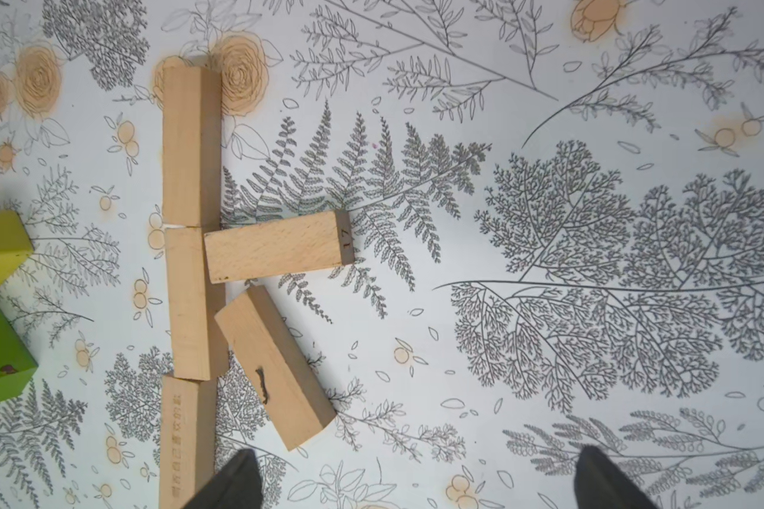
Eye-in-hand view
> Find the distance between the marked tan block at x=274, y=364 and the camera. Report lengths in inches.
approximately 7.9 inches
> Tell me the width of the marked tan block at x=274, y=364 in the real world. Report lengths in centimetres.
approximately 3.0 centimetres
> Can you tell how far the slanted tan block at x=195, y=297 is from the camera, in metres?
approximately 0.210 metres
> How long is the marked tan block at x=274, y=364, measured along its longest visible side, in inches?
approximately 2.9 inches
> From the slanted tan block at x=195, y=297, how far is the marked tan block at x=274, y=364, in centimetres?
approximately 5.5 centimetres
